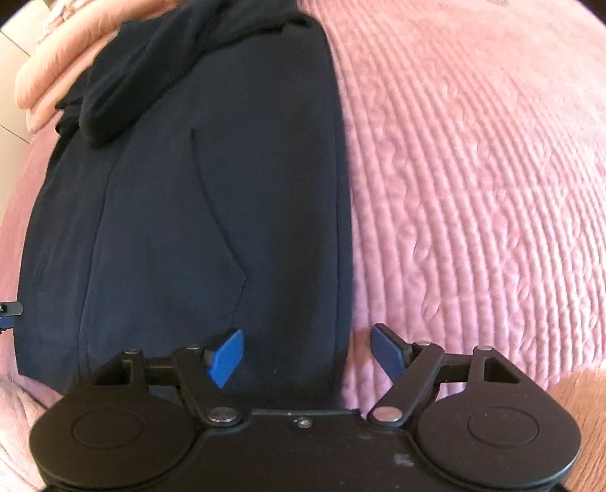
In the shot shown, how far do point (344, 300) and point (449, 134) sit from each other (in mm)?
142

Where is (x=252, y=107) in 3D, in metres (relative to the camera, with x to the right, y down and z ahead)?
(-0.046, -0.128, 0.201)

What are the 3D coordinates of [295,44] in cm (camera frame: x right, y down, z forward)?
(-1.2, -21.6, 21.3)

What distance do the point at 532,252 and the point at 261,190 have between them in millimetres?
187

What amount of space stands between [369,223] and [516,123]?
157mm

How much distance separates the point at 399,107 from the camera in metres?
0.183

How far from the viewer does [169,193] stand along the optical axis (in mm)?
198

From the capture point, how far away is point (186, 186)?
0.196 metres

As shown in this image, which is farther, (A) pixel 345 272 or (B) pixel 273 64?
(B) pixel 273 64

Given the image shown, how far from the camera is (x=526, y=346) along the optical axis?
0.130 meters

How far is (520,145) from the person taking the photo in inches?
6.01

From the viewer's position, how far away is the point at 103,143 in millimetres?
237

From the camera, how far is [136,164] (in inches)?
8.64

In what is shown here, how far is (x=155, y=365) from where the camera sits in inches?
3.20

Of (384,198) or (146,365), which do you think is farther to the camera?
(384,198)

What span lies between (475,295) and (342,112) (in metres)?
0.161

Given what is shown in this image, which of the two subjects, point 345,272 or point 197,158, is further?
point 197,158

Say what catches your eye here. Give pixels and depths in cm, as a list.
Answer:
- bedspread [474,170]: 15.9 cm
